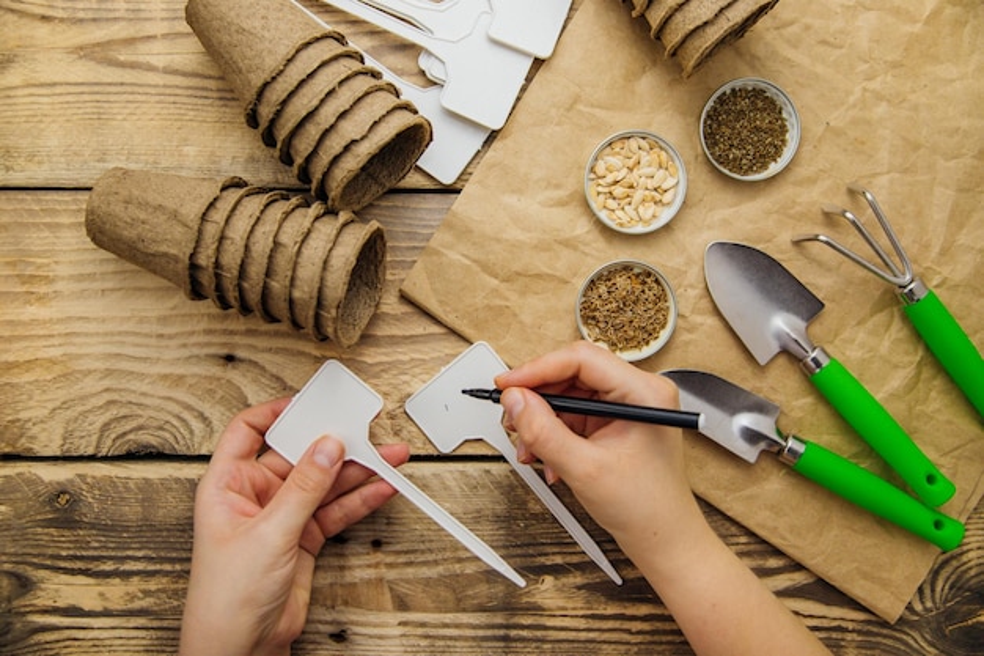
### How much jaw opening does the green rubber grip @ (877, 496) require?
21 millimetres.

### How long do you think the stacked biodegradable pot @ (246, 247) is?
175 millimetres.

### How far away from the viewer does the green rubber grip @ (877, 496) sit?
733 millimetres.

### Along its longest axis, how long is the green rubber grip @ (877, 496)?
111 millimetres.

